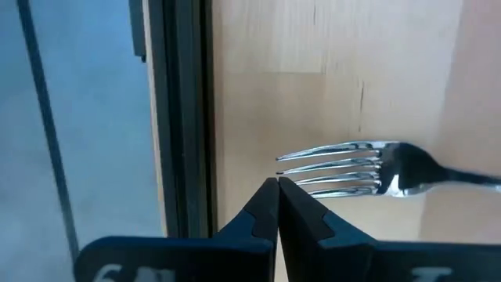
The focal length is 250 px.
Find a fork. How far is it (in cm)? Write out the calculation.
Pixel: (401, 172)
Edges: (388, 141), (388, 195)
Apparent size = 195 − 141 = 54 px
Real size ≈ 2.5 cm
Depth = focal length × real size / apparent size = 250 × 2.5 / 54 = 11.6 cm
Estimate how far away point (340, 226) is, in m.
0.063
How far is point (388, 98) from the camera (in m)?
0.107
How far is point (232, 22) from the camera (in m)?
0.115
